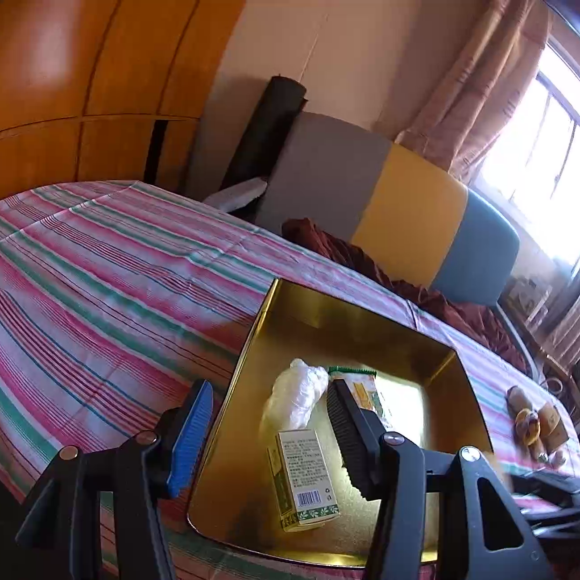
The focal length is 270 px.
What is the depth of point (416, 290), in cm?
53.9
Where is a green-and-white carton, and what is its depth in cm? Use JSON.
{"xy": [305, 478], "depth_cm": 14.9}
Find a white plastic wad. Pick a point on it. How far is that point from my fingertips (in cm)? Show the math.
Where the fingertips would meet: pixel (268, 382), depth ≈ 13.1 cm
White plastic wad: pixel (296, 397), depth ≈ 19.8 cm
Ahead = object depth − fingertip depth = 19.8 − 13.1 = 6.7 cm
Right of the fingertips ≈ 2.0 cm
Down from the fingertips ≈ 3.0 cm
Distance = √(ahead² + right² + down²) = √(6.7² + 2.0² + 3.0²) = 7.6 cm
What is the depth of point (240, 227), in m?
0.51
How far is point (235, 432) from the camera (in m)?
0.20
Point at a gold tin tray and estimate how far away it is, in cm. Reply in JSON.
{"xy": [445, 357], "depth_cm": 31.6}
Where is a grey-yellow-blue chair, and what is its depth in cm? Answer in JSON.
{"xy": [400, 210], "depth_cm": 87.4}
